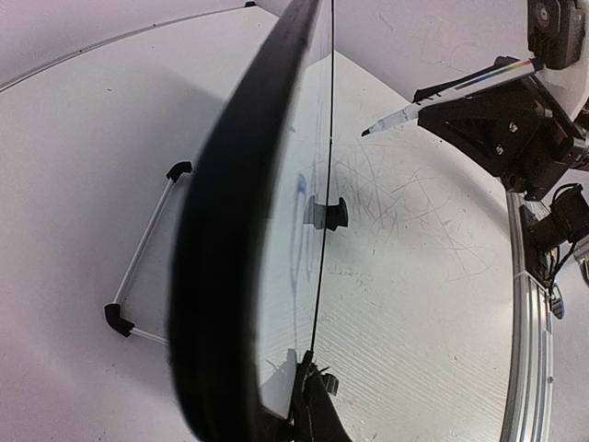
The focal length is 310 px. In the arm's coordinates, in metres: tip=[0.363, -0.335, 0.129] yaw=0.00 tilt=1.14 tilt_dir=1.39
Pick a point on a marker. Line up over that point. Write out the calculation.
Marker: at (520, 69)
Going straight down, the gripper lands at: (220, 397)
Error right in the picture ≈ 0.121 m
Error up in the picture ≈ 0.146 m
Picture right, in the arm's axes = (cos(yaw), sin(yaw)) = (cos(0.00), sin(0.00)) = (1.000, 0.000)
Picture up, in the arm's axes = (-sin(yaw), cos(yaw)) = (0.000, 1.000)
Move = error right × picture right + error up × picture up = 0.121 × (1.000, 0.000) + 0.146 × (0.000, 1.000) = (0.121, 0.146) m
Goal = tip + move = (0.363, -0.335) + (0.121, 0.146) = (0.484, -0.189) m
Distance to move = √(0.121² + 0.146²) = 0.190 m
Lined up already (within 0.02 m)? 0.190 ≥ 0.02, so no
